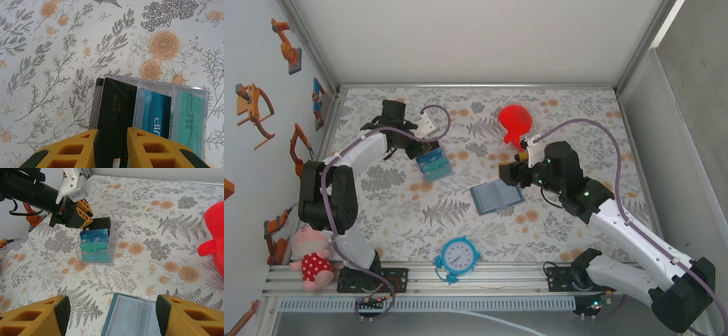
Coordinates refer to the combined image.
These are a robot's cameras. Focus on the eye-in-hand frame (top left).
Report the depth value at the black card @ (117, 108). Give it in inches. Leave out the unit.
4.9

